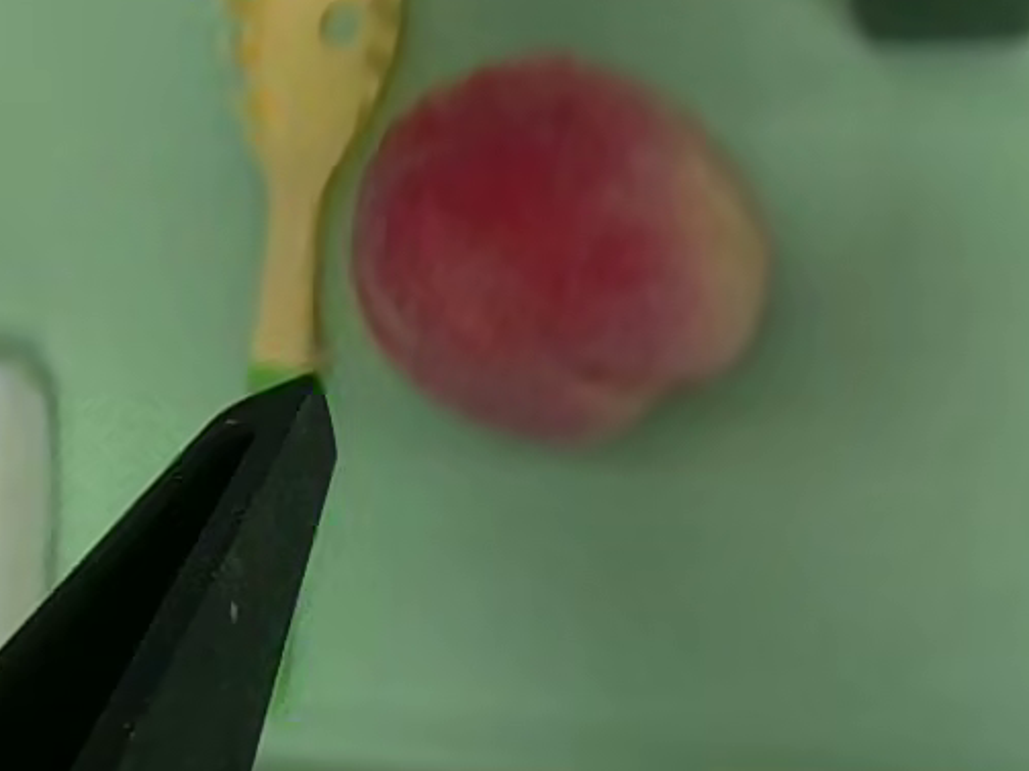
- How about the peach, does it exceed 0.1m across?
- nope
